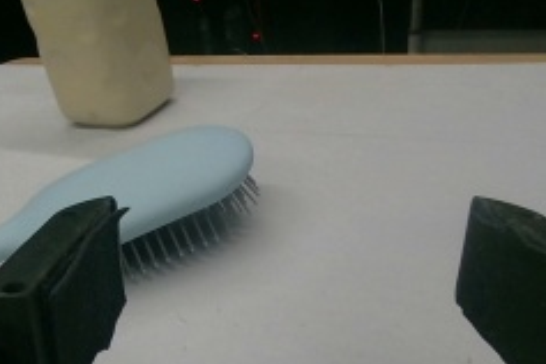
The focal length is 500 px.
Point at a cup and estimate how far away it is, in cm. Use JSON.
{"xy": [91, 10], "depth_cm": 34.5}
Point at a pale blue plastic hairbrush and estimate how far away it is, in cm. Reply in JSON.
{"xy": [180, 183], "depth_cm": 22.1}
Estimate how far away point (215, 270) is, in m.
0.232
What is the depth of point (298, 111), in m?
0.375
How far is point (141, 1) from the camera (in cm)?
37.1
